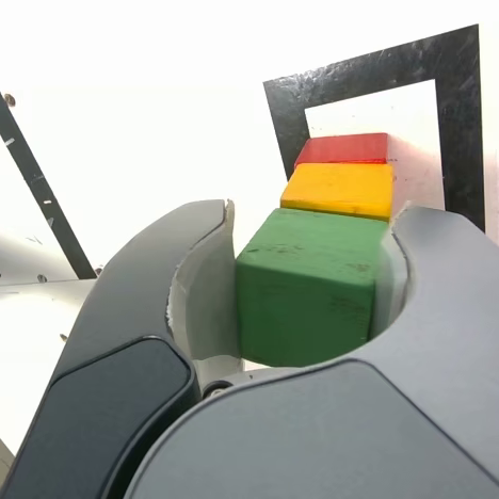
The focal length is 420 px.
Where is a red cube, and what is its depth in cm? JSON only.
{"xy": [343, 149], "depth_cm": 19.6}
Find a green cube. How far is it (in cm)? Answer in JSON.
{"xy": [306, 287], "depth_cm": 11.0}
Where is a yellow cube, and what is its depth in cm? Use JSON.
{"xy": [338, 191], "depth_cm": 15.6}
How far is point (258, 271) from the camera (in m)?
0.114
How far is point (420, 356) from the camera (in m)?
0.062
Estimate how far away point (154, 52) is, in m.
0.223
